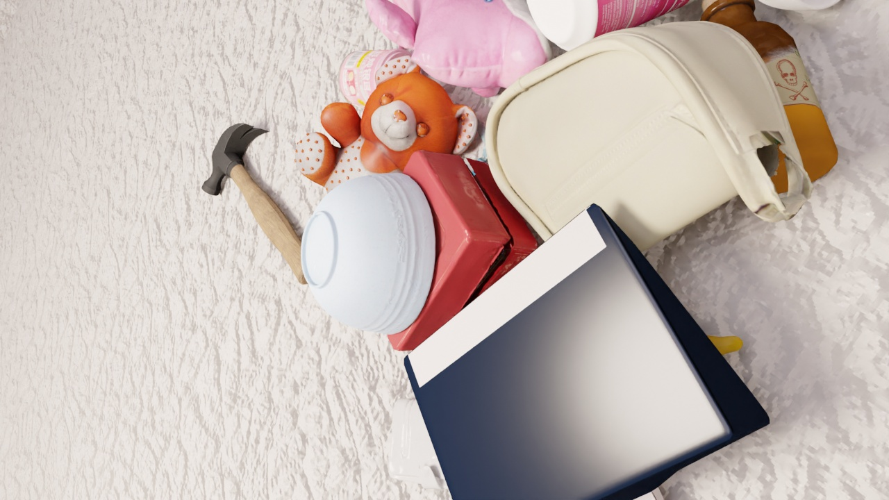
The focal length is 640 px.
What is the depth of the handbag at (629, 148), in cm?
47.2
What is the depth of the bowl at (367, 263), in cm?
56.8
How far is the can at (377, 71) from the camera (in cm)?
72.7
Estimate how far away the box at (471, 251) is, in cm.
59.4
